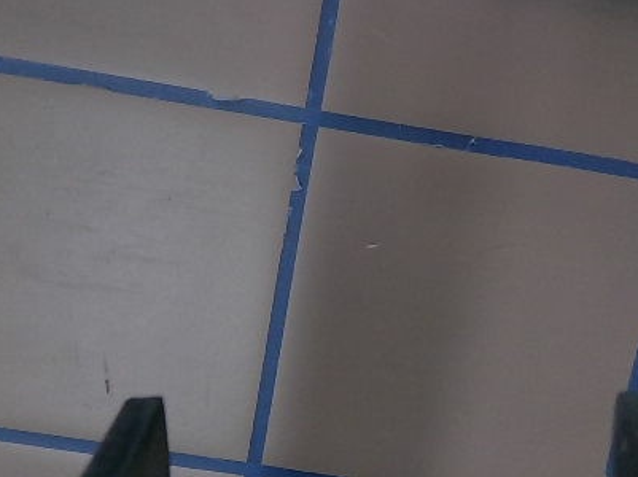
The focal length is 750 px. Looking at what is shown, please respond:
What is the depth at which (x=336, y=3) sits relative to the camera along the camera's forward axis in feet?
1.432

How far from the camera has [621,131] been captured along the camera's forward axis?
451 millimetres

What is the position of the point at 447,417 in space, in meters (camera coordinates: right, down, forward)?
(0.085, 0.118, 0.489)

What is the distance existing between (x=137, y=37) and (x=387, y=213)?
0.183 metres

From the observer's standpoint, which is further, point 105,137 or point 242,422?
point 242,422

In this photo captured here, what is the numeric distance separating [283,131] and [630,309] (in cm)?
24.9

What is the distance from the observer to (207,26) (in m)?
0.439

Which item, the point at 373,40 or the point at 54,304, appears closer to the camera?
the point at 373,40

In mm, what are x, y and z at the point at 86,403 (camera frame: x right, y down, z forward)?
(-150, 107, 486)

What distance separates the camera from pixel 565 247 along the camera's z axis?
466mm

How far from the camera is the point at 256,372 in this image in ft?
1.582

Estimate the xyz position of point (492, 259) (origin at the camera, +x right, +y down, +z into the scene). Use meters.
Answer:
(0.109, 0.014, 0.468)

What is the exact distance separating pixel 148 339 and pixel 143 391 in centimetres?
3.6

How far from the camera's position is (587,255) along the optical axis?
1.532 feet

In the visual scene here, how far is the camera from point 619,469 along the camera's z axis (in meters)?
0.140

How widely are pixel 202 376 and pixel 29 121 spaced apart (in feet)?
0.623

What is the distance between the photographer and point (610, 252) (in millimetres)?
467

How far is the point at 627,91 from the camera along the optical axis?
1.465ft

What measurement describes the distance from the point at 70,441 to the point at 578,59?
402 mm

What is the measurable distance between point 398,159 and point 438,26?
0.269ft

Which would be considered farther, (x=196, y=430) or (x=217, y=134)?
(x=196, y=430)
